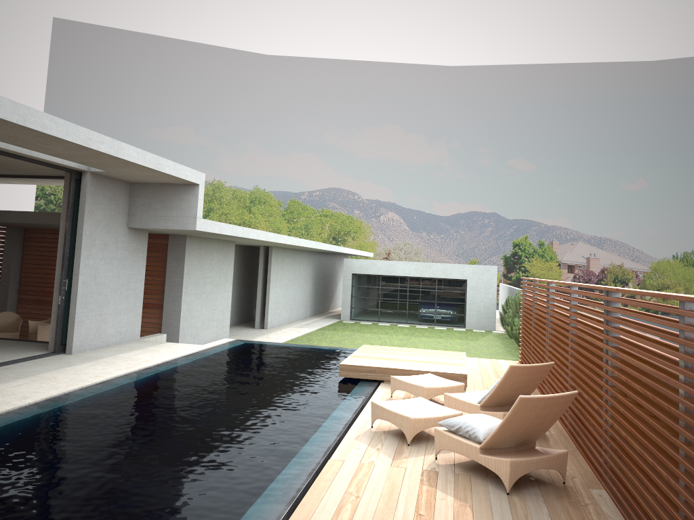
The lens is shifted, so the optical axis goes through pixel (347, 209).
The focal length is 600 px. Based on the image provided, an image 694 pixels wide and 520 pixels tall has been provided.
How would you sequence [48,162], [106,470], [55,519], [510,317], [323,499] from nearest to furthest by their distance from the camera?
[55,519], [323,499], [106,470], [48,162], [510,317]

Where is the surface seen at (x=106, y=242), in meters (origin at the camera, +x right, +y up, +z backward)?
(-4.60, -0.62, -11.46)

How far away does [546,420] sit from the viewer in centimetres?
527

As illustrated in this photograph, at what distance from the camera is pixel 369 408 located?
25.1 ft

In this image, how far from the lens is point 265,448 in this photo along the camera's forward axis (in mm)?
5845

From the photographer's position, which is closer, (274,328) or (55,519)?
(55,519)

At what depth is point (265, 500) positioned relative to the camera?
15.0 feet

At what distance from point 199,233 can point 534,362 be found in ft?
24.6

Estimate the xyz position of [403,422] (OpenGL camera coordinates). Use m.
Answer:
(0.59, -2.22, -6.24)

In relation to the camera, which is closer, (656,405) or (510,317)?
(656,405)

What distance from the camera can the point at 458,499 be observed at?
478cm

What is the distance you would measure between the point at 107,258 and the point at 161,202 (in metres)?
1.51

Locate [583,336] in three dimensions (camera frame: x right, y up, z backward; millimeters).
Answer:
(2460, -1314, -6219)

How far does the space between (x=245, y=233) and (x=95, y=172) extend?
4.39 meters

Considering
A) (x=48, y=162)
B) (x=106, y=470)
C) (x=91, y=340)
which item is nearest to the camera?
(x=106, y=470)

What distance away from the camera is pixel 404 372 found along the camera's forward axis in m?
9.35

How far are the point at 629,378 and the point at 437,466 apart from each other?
1951 mm

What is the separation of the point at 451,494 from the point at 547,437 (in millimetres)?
2330

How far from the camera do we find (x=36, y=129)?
7337 mm

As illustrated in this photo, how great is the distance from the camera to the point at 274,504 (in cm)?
453

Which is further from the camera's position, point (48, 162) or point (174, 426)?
point (48, 162)

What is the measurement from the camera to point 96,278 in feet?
36.7

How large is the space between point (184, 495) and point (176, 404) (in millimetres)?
2940
